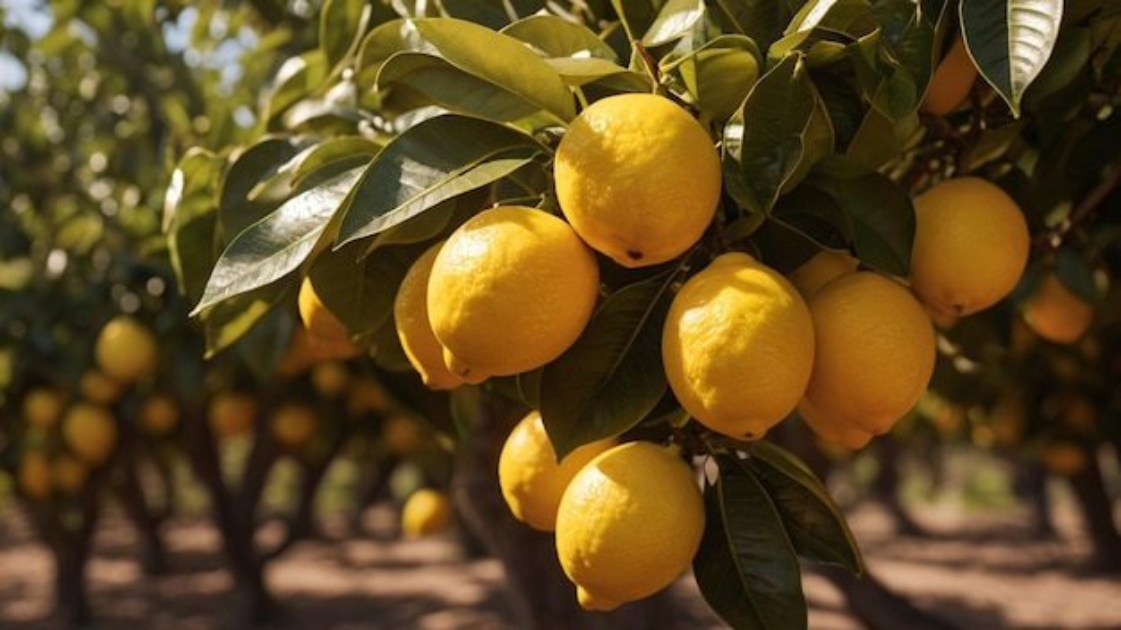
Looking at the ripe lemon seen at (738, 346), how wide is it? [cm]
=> 6.6
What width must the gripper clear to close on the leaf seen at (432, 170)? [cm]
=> 3.8
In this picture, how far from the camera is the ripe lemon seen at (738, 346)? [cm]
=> 63.6
